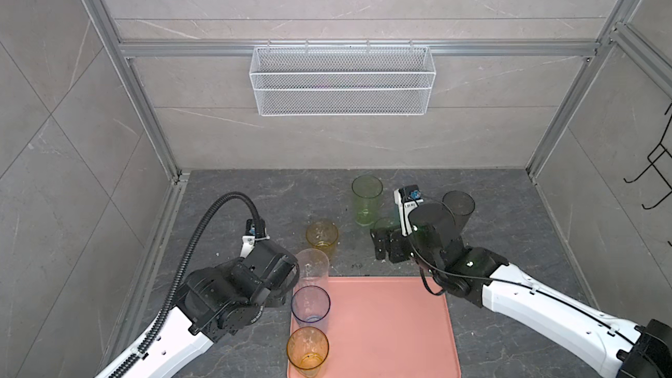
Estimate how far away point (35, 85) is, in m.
0.702
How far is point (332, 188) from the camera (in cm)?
119.3
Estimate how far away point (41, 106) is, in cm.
72.2
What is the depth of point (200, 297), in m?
0.463
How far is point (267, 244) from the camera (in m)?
0.525
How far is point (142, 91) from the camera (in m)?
1.028
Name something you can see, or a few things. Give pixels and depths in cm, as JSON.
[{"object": "tall yellow plastic cup", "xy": [308, 351], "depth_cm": 83.7}, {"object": "dark grey plastic cup", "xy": [458, 210], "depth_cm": 94.2}]
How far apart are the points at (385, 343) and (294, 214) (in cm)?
45.7
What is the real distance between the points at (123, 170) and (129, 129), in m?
0.115
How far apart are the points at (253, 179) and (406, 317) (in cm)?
63.7
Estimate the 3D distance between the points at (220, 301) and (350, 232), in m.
0.651
